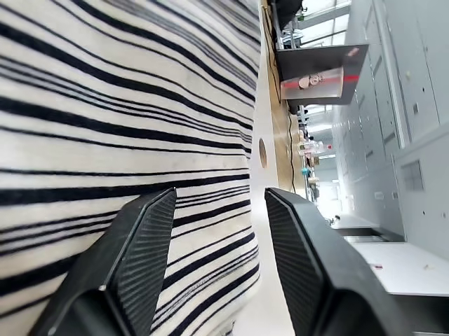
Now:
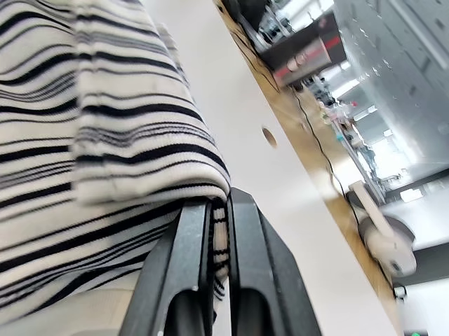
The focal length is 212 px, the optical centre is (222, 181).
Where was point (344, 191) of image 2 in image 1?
hidden
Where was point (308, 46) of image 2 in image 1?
[327, 71]
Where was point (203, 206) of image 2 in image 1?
moved
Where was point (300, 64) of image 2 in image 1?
[312, 84]
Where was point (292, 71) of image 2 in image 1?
[301, 89]
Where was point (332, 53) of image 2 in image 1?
[345, 89]
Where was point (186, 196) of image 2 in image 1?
moved
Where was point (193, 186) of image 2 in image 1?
moved
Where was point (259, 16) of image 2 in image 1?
[289, 16]
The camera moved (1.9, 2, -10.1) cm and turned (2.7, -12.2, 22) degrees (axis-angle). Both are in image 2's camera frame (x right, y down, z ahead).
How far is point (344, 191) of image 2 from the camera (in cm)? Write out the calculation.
Same point in image 1: hidden, so can't triangulate
Depth ≈ 72.8 cm
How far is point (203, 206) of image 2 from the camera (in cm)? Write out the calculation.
Same point in image 1: it moved, so can't triangulate
Depth ≈ 7.4 cm
